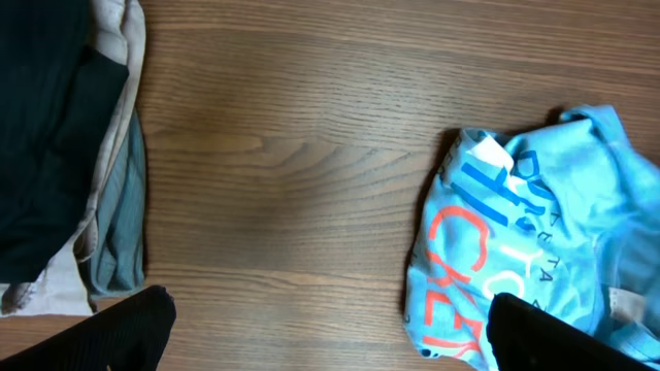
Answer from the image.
Is the pixel column number of the black garment at 63,81 higher than that of the image's centre column?
no

If the small white tag at 626,302 were moved across to the opposite side of the gripper, which way would it go in the image, right or left?
left

If you stood in front of the camera facing into its lens, which hand would be on the side of the black garment at 63,81: right or left?
right

To make more packing room between the gripper and the small white tag at 626,302, which direction should the small white tag at 626,302 be pushed, as seen from the camera, left or right?
right

